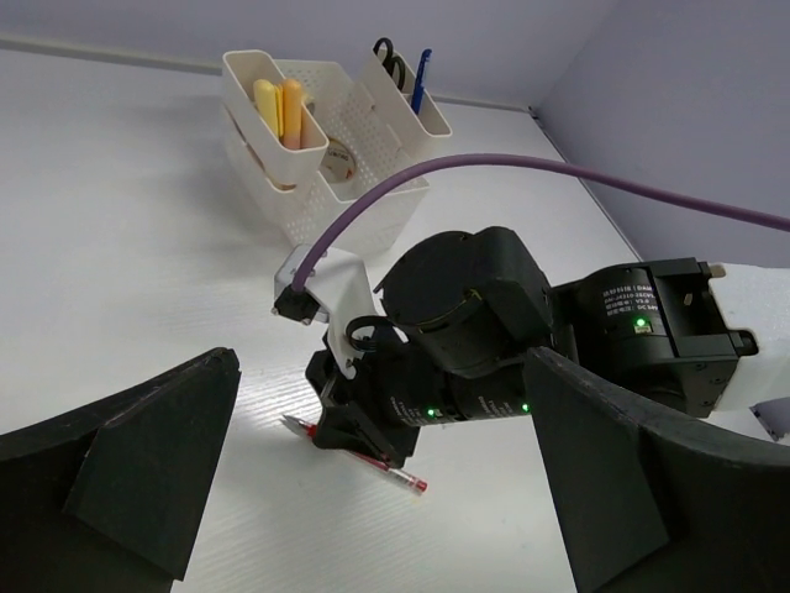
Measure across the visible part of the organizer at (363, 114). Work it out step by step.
Real size ~ 19.0 cm
Opposite edges: (236, 172), (381, 64)
Apparent size = sqrt((381 - 236)**2 + (172 - 64)**2) = 181 px
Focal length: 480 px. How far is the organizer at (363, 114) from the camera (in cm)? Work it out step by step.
Depth = focal length * real size / apparent size = 480 * 19.0 / 181 = 50.4 cm
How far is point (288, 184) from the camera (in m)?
0.418
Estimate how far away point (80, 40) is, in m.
0.541
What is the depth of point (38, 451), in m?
0.071
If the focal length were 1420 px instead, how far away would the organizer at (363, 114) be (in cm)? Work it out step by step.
Depth = focal length * real size / apparent size = 1420 * 19.0 / 181 = 149.1 cm
